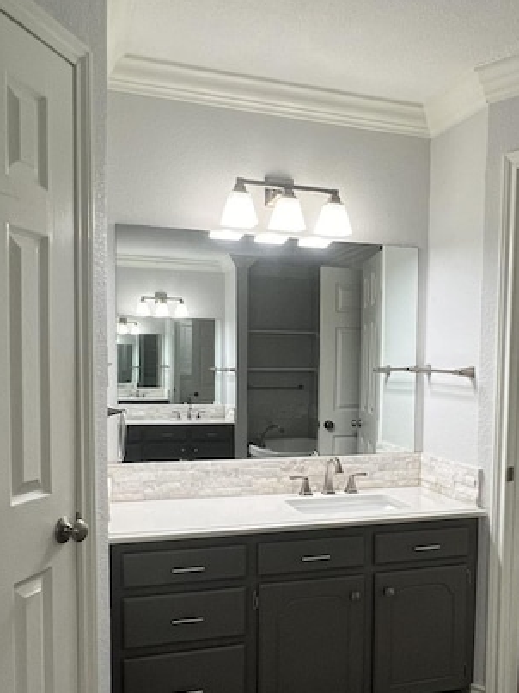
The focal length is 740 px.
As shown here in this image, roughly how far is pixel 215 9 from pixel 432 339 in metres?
1.53

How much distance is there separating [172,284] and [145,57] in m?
0.83

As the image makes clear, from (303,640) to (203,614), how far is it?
0.38m

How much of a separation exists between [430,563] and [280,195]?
5.27ft

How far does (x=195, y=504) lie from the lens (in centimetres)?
292

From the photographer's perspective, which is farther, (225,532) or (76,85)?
(225,532)

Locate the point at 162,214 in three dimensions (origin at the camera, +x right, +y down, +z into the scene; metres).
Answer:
(-0.36, -0.51, 3.07)

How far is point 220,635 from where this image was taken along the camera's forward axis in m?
2.48

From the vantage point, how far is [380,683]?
8.59 feet

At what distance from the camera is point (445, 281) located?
3125 mm

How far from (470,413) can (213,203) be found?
4.40 ft

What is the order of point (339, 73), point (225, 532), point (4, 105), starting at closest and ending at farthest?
point (4, 105) → point (225, 532) → point (339, 73)

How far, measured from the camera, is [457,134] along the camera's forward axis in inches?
122

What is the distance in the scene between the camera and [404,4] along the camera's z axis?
7.71ft

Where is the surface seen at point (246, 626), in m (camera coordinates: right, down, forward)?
(-0.04, 0.97, 2.50)

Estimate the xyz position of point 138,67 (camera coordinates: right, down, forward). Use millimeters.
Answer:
(-428, -1020, 2961)

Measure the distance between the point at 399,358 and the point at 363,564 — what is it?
103 cm

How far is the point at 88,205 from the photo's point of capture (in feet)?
6.58

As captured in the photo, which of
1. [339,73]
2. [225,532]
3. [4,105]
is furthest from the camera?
[339,73]

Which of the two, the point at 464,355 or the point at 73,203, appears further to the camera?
the point at 464,355

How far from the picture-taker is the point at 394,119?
10.6 ft

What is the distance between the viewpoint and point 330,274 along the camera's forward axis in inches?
129

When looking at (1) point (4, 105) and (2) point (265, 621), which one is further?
(2) point (265, 621)
